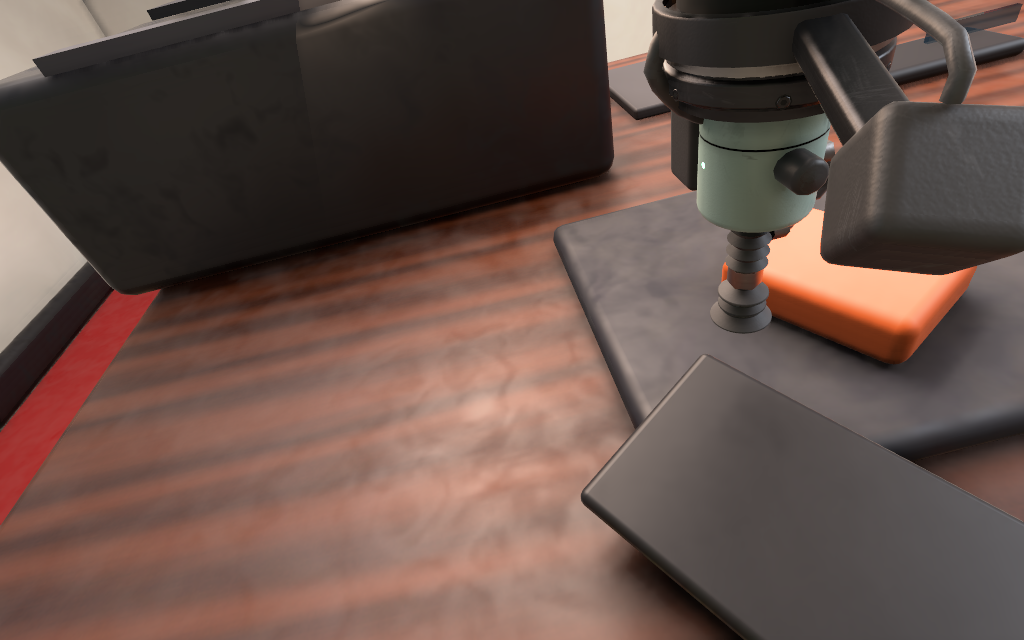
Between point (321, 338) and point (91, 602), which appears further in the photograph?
point (321, 338)

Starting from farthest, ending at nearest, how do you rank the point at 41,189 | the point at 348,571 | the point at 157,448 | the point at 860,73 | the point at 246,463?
the point at 41,189 → the point at 157,448 → the point at 246,463 → the point at 348,571 → the point at 860,73

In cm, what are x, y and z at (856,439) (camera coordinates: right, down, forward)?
(14.5, 5.0, 21.4)

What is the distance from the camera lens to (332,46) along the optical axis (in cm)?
39.7

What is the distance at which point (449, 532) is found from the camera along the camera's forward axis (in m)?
0.254

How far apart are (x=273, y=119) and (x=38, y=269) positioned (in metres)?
1.883

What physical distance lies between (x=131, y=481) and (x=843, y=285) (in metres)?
0.432

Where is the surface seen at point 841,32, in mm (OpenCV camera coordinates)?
(75, -66, 116)

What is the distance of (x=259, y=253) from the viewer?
49.5 centimetres

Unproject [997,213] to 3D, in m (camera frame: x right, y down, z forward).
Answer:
(0.075, -0.016, 0.078)

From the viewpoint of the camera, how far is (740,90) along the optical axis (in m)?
0.139

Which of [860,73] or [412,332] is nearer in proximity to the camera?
[860,73]

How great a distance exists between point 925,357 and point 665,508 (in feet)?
0.519

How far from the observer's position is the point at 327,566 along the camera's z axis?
25.3 centimetres

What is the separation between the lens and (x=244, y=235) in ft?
1.578

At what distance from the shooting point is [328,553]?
0.258m

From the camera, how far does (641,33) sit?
267.0 centimetres

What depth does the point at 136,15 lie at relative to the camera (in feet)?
7.557

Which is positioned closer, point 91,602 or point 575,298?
point 91,602

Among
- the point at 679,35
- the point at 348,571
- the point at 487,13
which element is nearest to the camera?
the point at 679,35

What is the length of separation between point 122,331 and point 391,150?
1.551 metres

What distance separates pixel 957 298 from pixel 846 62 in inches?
8.75

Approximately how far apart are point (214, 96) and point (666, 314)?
15.26 inches
